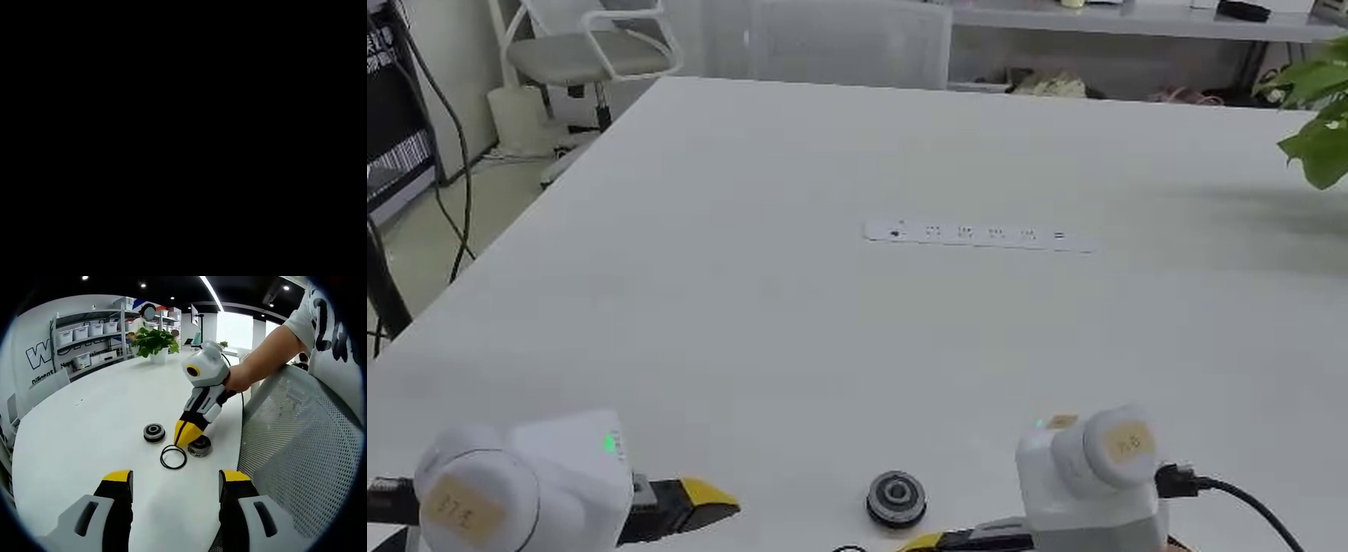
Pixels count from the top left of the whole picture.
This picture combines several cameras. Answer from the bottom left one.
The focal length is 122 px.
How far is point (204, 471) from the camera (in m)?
0.182
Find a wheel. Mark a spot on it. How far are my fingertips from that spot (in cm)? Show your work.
Where the fingertips would meet: pixel (185, 472), depth ≈ 11.6 cm
Wheel: pixel (153, 433), depth ≈ 22.6 cm
Ahead = object depth - fingertip depth = 22.6 - 11.6 = 11.0 cm
Right of the fingertips ≈ -5.7 cm
Down from the fingertips ≈ -2.6 cm
Straight-line distance = sqrt(ahead^2 + right^2 + down^2) = sqrt(11.0^2 + (-5.7)^2 + (-2.6)^2) = 12.7 cm
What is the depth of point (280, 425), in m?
0.188
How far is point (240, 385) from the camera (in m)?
0.230
